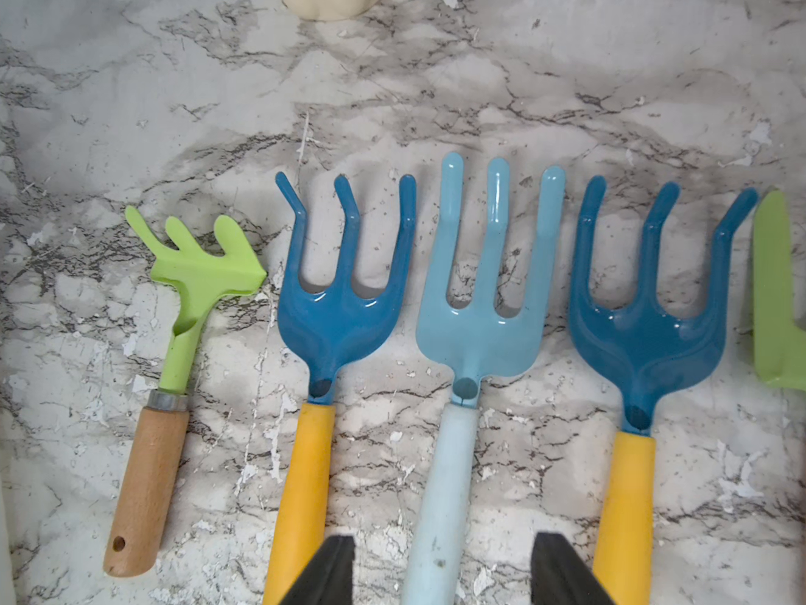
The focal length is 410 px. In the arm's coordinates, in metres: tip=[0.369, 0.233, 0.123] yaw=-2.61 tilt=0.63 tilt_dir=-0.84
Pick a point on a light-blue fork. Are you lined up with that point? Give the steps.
Light-blue fork: pixel (476, 340)
Spot straight below the gripper: (462, 481)
Error right in the image ≈ 0.006 m
Error up in the image ≈ 0.062 m
Image right, in the arm's axes = (cos(yaw), sin(yaw)) = (cos(-2.61), sin(-2.61)) = (-0.862, -0.507)
Image up, in the arm's axes = (-sin(yaw), cos(yaw)) = (0.507, -0.862)
Move = error right × image right + error up × image up = 0.006 × (-0.862, -0.507) + 0.062 × (0.507, -0.862) = (0.026, -0.056) m
Goal = tip + move = (0.369, 0.233) + (0.026, -0.056) = (0.395, 0.177) m
Length of the move = √(0.026² + (-0.056)²) = 0.062 m
Lined up (within 0.02 m)? 0.062 ≥ 0.02, so no
